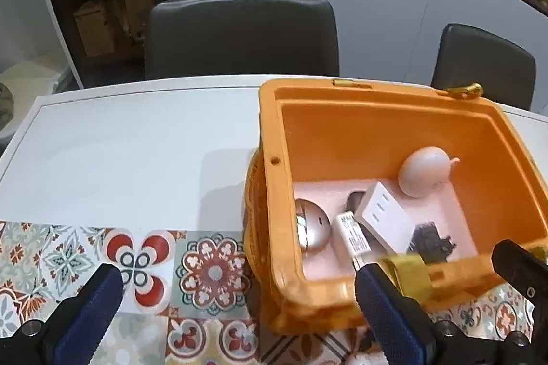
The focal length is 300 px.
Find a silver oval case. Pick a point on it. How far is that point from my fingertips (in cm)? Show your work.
Where the fingertips would meet: at (238, 262), depth ≈ 13.1 cm
Silver oval case: at (310, 230), depth ≈ 28.0 cm
Ahead = object depth - fingertip depth = 28.0 - 13.1 = 14.9 cm
Right of the fingertips ≈ 7.0 cm
Down from the fingertips ≈ 1.0 cm
Straight-line distance = √(ahead² + right² + down²) = √(14.9² + 7.0² + 1.0²) = 16.5 cm
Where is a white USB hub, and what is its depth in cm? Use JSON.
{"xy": [385, 216], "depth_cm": 27.4}
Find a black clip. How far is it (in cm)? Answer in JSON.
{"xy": [433, 245], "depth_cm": 26.0}
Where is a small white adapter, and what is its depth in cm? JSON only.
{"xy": [354, 240], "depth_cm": 26.4}
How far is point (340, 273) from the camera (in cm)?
28.3
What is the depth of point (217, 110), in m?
0.448
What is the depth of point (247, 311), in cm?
27.7
